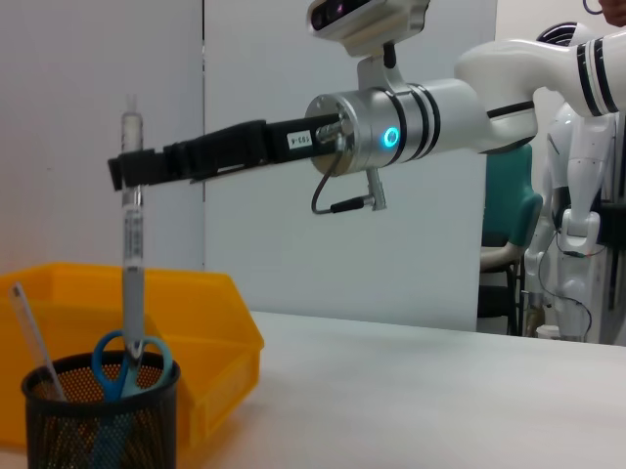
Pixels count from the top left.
What's the depth of the spot at [574, 274] in this frame in inches? Digits only.
=> 67.0
Estimate depth: the spot at [201, 432]. Give it in inches. Digits only.
=> 16.4
Which has more distance from the camera: the spot at [567, 143] or the spot at [427, 168]?
=> spot at [567, 143]
